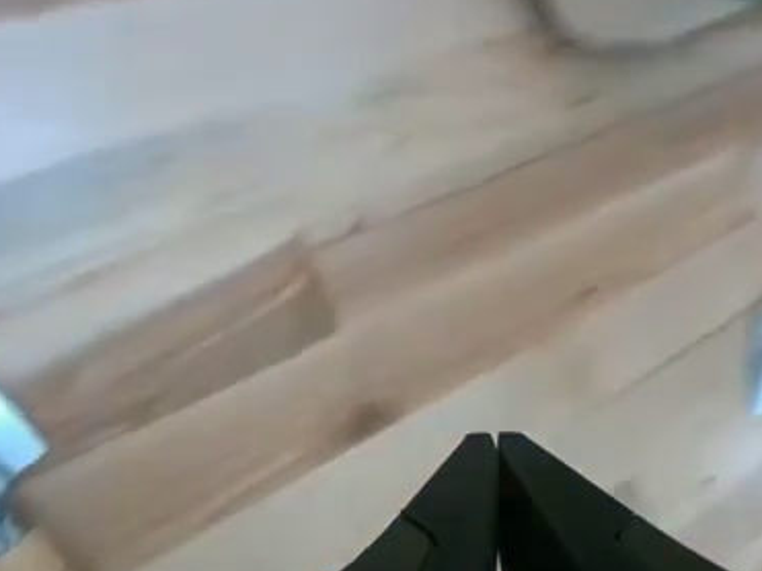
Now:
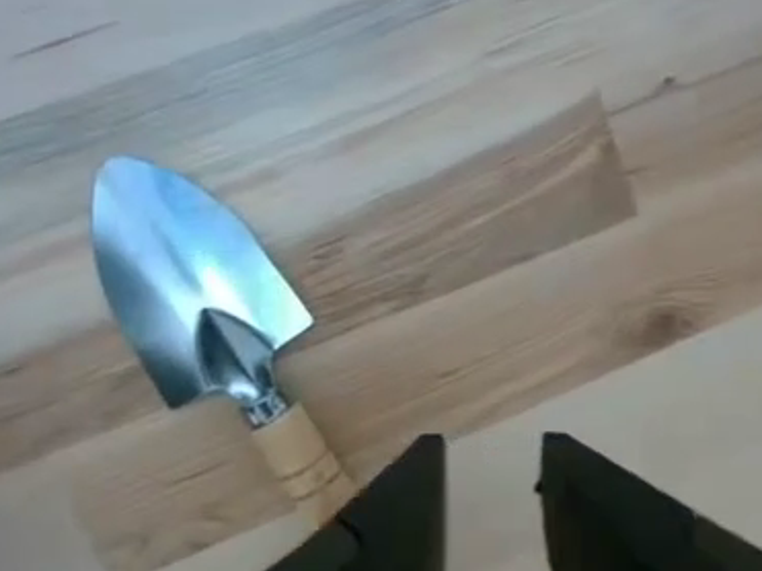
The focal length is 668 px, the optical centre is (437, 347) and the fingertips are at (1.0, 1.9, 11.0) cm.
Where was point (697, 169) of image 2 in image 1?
[387, 290]
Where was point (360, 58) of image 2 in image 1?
[83, 208]
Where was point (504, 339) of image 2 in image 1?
[233, 444]
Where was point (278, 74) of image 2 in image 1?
[2, 224]
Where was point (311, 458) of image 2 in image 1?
out of view
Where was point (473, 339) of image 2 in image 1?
[205, 448]
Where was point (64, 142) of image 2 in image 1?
out of view
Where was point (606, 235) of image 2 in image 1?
[315, 349]
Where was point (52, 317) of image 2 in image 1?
out of view
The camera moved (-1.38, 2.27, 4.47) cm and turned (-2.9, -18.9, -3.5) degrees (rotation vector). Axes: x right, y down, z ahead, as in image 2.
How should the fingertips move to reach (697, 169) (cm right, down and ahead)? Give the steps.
In image 1: (387, 290)
Lens distortion: small
With the camera's turn undone = (387, 290) rotated by (2.9, 18.9, 3.5) degrees = (616, 257)
Disparity in y = 257 - 169 = 88 px
Pixels from centre = 257 - 347 = -90 px
Depth = (focal length * move down - pixels from centre * move ahead) / disparity = (668 * 2.27 - (-90) * 4.47) / 88 = (1516.36 - (-402.3)) / 88 = 1918.66 / 88 = 21.8 cm
Right of the camera = (x - centre x) * depth / focal length = (697 - 437) * 21.8 / 668 = 8.5 cm
Down from the camera = (y - centre y) * depth / focal length = (169 - 347) * 21.8 / 668 = -5.8 cm
Offset = (right, down, depth) - fingertips = (8.5, -5.8, 21.8) - (1.0, 1.9, 11.0) = (7.5, -7.7, 10.8) cm
Is that point where the fingertips would close? no
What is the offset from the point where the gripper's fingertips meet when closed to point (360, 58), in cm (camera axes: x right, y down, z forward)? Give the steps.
In image 1: (83, 208)
Lens distortion: small
With the camera's turn undone = (83, 208) rotated by (2.9, 18.9, 3.5) degrees = (337, 175)
Disparity in y = 175 - 58 = 117 px
Pixels from centre = 175 - 347 = -172 px
Depth = (focal length * move down - pixels from centre * move ahead) / disparity = (668 * 2.27 - (-172) * 4.47) / 117 = (1516.36 - (-768.84)) / 117 = 2285.2 / 117 = 19.5 cm
Right of the camera = (x - centre x) * depth / focal length = (360 - 437) * 19.5 / 668 = -2.2 cm
Down from the camera = (y - centre y) * depth / focal length = (58 - 347) * 19.5 / 668 = -8.4 cm
Offset = (right, down, depth) - fingertips = (-2.2, -8.4, 19.5) - (1.0, 1.9, 11.0) = (-3.2, -10.3, 8.5) cm
Is that point where the fingertips would close? no
